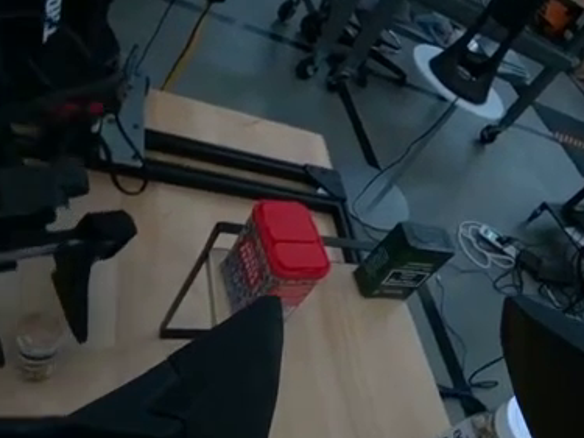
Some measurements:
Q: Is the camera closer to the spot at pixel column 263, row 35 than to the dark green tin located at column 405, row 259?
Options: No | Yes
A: No
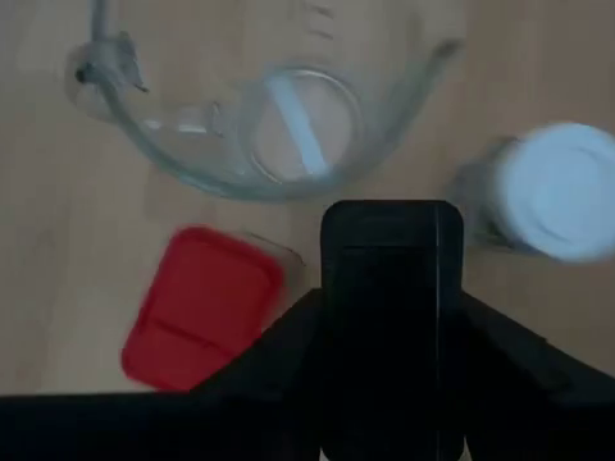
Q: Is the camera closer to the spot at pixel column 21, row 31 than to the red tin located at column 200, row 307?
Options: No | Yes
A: No
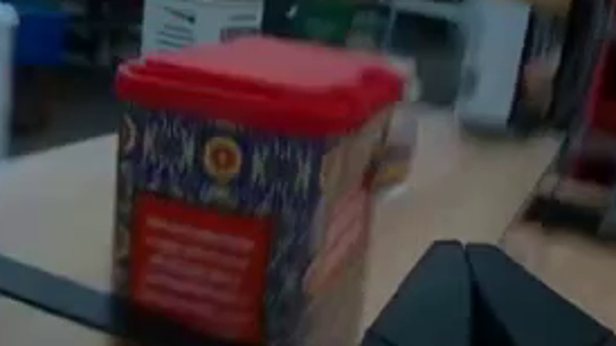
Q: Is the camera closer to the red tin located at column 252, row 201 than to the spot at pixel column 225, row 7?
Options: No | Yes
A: Yes
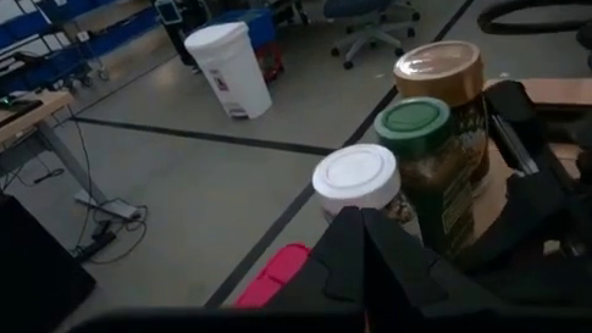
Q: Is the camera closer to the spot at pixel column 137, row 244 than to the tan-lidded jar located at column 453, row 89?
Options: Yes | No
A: No
